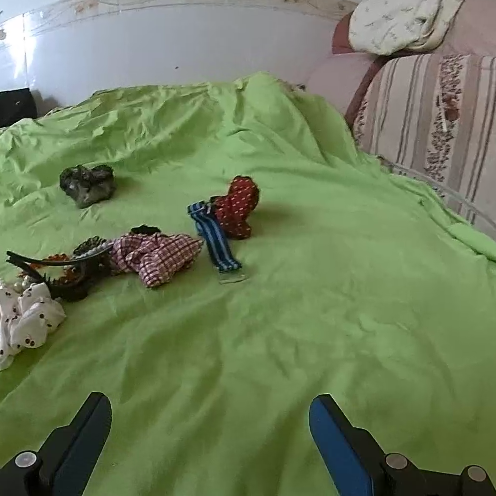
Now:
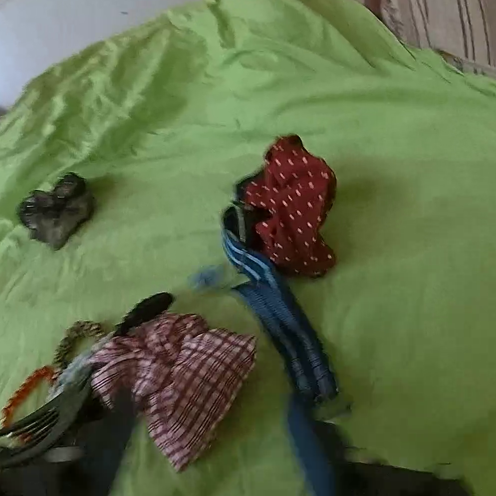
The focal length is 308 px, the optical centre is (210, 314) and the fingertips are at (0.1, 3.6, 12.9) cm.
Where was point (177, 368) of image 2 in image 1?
[162, 244]
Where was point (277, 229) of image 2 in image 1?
[225, 211]
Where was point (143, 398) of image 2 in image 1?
[140, 253]
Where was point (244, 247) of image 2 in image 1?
[203, 213]
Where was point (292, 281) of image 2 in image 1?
[226, 239]
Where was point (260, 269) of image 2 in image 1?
[212, 227]
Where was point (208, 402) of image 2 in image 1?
[174, 255]
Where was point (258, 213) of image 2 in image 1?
[218, 207]
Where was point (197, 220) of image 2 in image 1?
[181, 212]
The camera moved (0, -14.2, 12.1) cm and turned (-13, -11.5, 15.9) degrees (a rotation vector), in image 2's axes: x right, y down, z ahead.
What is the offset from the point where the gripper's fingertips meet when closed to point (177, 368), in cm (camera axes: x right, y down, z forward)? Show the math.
Match in image 1: (162, 244)
Lens distortion: small
With the camera's turn undone = (162, 244) rotated by (13, 11.5, -15.9) degrees = (194, 177)
Shift in y = 177 − 368 = -191 px
Pixels from centre = 177 − 314 = -137 px
Depth = (focal length × move down − pixels from centre × move ahead) ÷ shift = (308 × (-14.2) − (-137) × 12.1) ÷ (-191) = (-4373.6 − (-1657.7)) ÷ (-191) = -2715.9 ÷ (-191) = 14.2 cm
Right of the camera = (x − centre x) × depth ÷ focal length = (177 − 210) × 14.2 ÷ 308 = -1.5 cm
Down from the camera = (y − centre y) × depth ÷ focal length = (368 − 314) × 14.2 ÷ 308 = 2.5 cm
Offset = (right, down, depth) − fingertips = (-1.5, 2.5, 14.2) − (0.1, 3.6, 12.9) = (-1.6, -1.1, 1.3) cm
Between the fingers? no
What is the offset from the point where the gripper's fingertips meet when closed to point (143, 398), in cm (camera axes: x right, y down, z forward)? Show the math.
Match in image 1: (140, 253)
Lens distortion: small
With the camera's turn undone = (140, 253) rotated by (13, 11.5, -15.9) degrees = (176, 194)
Shift in y = 194 − 398 = -204 px
Pixels from centre = 194 − 314 = -120 px
Depth = (focal length × move down − pixels from centre × move ahead) ÷ shift = (308 × (-14.2) − (-120) × 12.1) ÷ (-204) = (-4373.6 − (-1452)) ÷ (-204) = -2921.6 ÷ (-204) = 14.3 cm
Right of the camera ≈ -3.2 cm
Down from the camera ≈ 4.1 cm
Offset = (right, down, depth) − fingertips = (-3.2, 4.1, 14.3) − (0.1, 3.6, 12.9) = (-3.3, 0.5, 1.4) cm
Between the fingers? maybe
